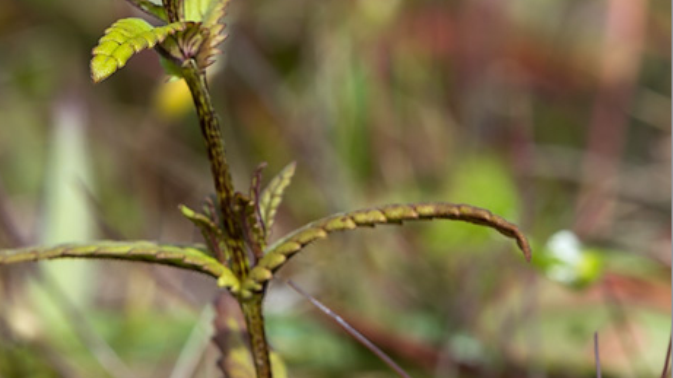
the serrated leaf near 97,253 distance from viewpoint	15.7 cm.
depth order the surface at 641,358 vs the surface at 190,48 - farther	The surface at 641,358.
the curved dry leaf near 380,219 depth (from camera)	15.6 cm.
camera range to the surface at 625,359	24.4 cm.
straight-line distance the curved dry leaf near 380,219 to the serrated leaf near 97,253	2.5 cm.
